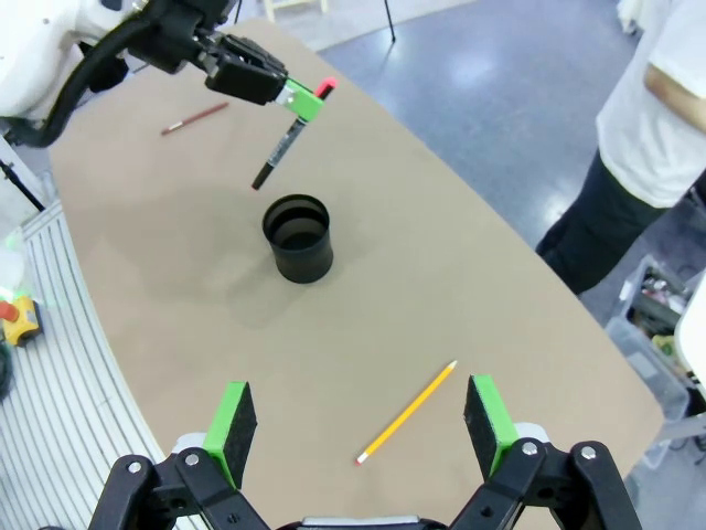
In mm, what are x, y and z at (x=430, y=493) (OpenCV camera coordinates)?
(96, 268, 441)

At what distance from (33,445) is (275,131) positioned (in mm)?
780

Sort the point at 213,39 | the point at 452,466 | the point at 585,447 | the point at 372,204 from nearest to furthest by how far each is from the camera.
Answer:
the point at 585,447
the point at 213,39
the point at 452,466
the point at 372,204

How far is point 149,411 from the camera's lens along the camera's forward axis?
18.79 inches

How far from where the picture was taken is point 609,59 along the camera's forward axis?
7.776 feet

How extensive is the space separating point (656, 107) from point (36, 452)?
1.391 m

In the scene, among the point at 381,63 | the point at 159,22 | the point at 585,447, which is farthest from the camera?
the point at 381,63

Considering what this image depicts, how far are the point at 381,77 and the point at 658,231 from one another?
177.7cm

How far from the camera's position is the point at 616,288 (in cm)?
155.9

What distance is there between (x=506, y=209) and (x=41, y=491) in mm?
1942

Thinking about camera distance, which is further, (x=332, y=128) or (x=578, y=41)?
(x=578, y=41)

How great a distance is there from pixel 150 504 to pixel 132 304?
53.5 centimetres

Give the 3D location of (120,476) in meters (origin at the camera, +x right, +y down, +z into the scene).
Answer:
(-0.057, 0.049, 0.078)

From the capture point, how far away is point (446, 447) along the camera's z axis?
1.524 feet

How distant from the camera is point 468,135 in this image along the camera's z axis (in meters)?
1.927

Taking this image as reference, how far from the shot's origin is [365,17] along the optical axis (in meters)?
2.411

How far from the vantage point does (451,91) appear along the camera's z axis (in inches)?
81.57

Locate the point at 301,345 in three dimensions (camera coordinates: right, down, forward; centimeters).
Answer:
(-6.8, 9.0, 51.9)

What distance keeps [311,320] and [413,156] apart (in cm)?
32.4

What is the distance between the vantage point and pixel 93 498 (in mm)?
535

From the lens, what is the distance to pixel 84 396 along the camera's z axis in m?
0.606

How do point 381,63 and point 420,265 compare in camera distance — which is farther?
point 381,63
